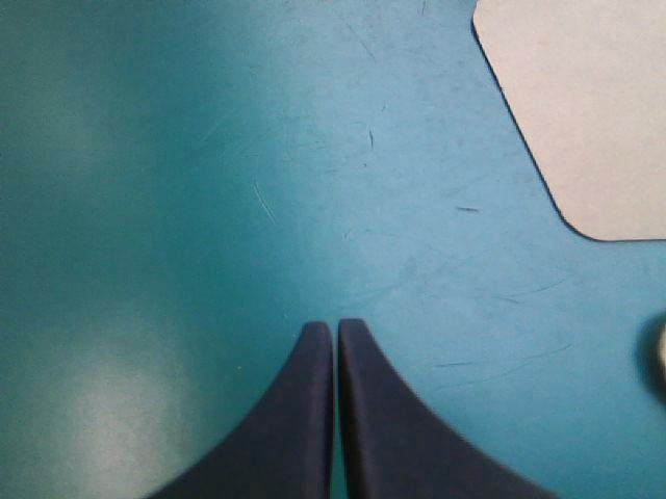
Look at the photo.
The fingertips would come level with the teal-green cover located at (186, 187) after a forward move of 0.105m.
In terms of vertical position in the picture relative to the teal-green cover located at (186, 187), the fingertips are further down.
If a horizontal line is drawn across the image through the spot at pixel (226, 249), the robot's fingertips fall below it.
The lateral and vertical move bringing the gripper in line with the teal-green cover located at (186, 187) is 0.060m left and 0.010m up.
